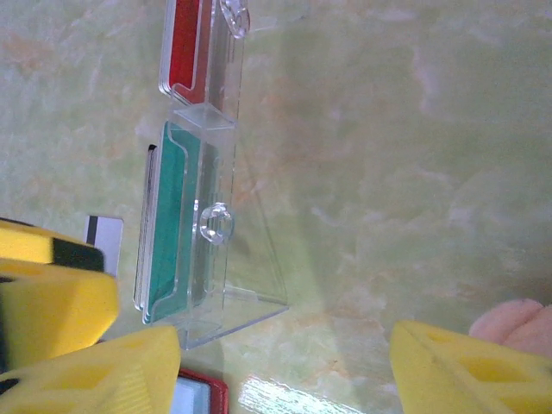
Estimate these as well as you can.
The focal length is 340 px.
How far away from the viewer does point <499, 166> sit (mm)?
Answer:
Its depth is about 172 mm.
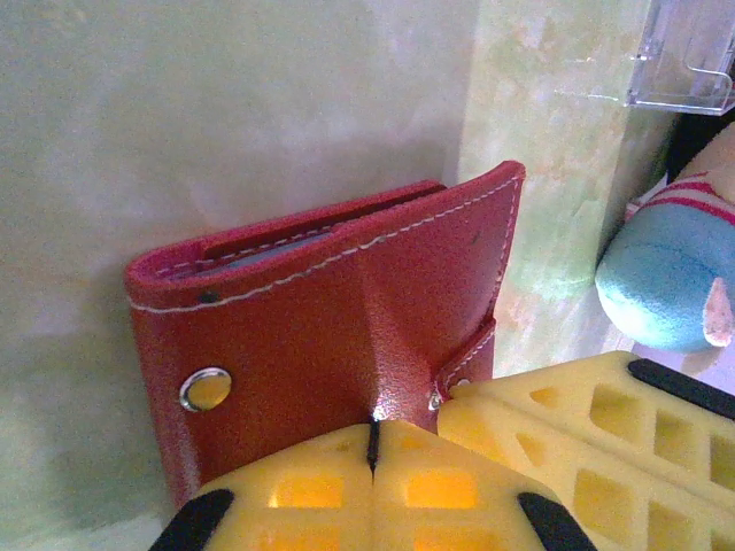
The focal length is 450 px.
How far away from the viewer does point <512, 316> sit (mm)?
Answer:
Its depth is about 171 mm.
